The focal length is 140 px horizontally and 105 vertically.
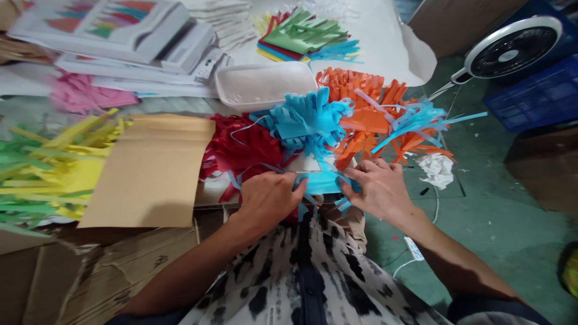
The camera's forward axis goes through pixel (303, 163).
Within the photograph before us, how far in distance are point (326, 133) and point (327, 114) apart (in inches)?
2.05

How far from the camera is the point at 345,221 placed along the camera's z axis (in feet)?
1.531

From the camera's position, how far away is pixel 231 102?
0.918 ft

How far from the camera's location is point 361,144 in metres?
0.321

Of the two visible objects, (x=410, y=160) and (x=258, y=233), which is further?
(x=410, y=160)

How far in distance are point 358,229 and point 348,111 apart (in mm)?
475

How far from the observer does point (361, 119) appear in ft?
1.008

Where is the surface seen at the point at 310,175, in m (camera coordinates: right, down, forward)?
(0.014, 0.033, 0.290)

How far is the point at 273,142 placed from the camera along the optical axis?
0.270 meters

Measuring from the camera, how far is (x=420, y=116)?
29.0 cm

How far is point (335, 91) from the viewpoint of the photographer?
33.6 centimetres

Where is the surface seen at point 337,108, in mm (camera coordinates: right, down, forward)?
(70, -151, 294)

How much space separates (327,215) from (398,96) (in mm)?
512

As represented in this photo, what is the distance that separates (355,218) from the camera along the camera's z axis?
1.555ft

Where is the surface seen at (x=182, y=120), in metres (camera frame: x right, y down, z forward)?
(-0.221, -0.104, 0.259)

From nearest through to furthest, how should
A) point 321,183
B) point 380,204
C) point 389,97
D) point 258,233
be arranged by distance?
point 258,233, point 380,204, point 321,183, point 389,97

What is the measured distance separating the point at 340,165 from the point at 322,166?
0.040 metres

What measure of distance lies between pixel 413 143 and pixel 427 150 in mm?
53

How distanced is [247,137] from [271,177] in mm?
123

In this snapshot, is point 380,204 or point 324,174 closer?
point 380,204

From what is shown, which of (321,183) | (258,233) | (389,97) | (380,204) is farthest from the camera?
(389,97)

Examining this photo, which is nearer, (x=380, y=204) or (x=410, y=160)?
(x=380, y=204)

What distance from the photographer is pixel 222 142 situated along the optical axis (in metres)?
0.252
